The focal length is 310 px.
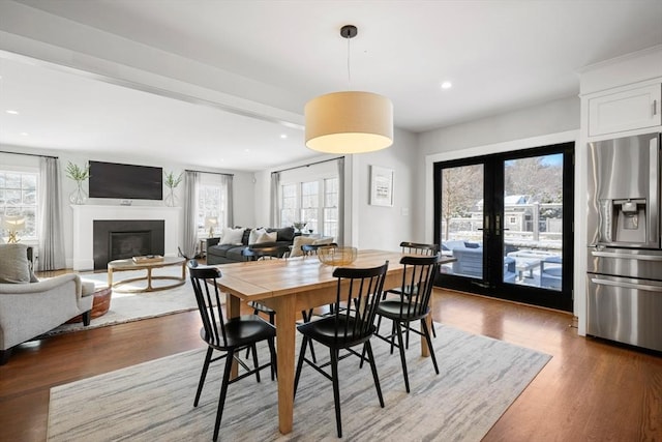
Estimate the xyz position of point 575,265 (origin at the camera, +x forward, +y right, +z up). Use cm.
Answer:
(367, 287, -52)

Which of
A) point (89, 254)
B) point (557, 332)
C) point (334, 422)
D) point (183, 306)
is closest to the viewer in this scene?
point (334, 422)

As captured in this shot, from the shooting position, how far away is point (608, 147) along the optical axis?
9.64ft

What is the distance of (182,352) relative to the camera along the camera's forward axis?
2.68 meters

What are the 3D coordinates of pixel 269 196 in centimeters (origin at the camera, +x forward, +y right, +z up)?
(892, -175, 71)

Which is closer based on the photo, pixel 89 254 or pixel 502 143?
pixel 502 143

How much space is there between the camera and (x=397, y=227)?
514 cm

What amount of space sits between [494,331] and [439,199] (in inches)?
96.7

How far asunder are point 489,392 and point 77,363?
10.1 ft

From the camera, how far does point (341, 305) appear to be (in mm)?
3732

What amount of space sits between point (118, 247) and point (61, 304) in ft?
16.3

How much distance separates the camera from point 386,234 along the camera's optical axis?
4.96 m

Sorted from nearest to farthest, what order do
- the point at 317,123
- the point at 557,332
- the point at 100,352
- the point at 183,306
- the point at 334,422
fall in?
the point at 334,422 < the point at 317,123 < the point at 100,352 < the point at 557,332 < the point at 183,306

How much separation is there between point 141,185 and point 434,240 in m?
6.92

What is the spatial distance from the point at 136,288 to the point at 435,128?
5.32 meters

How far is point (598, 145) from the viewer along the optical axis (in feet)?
9.84

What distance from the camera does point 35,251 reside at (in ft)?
21.1

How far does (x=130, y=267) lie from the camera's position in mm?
4582

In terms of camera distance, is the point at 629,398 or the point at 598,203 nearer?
the point at 629,398

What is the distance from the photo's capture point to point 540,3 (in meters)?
2.13

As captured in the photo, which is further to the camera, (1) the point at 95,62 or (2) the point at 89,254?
(2) the point at 89,254

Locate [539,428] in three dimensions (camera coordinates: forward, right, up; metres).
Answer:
(1.76, 1.17, -1.16)

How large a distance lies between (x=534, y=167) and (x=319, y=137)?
11.1ft
